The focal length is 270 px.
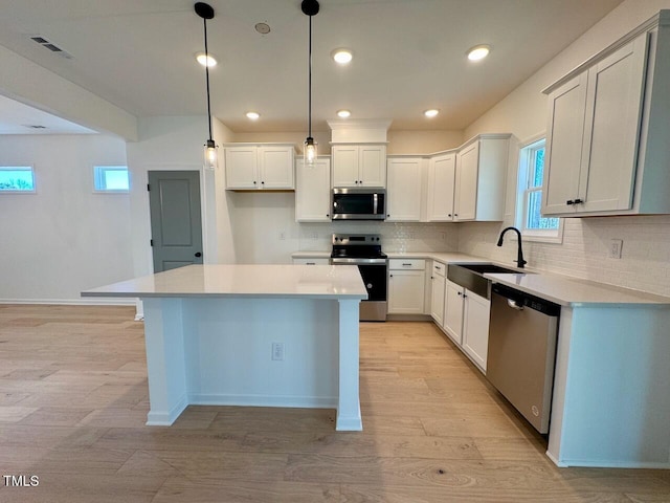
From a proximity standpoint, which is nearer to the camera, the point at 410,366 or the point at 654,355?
the point at 654,355

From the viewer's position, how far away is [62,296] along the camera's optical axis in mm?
4461

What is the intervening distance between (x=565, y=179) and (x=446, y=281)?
5.14 ft

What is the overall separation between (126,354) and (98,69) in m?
2.78

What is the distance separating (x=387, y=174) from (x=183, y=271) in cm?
284

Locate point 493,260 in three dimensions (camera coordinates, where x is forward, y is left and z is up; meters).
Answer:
(3.14, -1.83, -0.10)

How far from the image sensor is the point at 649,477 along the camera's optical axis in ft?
4.72

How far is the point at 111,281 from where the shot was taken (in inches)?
176

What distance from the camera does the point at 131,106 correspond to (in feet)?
10.8

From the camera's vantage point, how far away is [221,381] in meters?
2.04

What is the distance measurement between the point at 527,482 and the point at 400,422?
70cm

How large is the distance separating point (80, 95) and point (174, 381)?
3157mm

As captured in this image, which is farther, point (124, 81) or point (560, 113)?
point (124, 81)

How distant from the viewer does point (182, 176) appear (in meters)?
3.62

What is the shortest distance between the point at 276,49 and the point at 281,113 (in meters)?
1.30

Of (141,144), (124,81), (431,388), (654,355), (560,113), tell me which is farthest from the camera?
(141,144)

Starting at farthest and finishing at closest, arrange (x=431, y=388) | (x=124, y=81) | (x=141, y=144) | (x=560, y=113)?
1. (x=141, y=144)
2. (x=124, y=81)
3. (x=431, y=388)
4. (x=560, y=113)

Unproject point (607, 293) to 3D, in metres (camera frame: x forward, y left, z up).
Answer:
(1.56, -1.56, -0.24)

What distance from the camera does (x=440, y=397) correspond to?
2.12 m

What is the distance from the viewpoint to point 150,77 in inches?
105

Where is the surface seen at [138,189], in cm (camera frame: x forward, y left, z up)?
(364, 262, 83)

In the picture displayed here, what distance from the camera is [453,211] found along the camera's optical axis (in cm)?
355

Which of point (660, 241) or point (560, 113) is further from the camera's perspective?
point (560, 113)
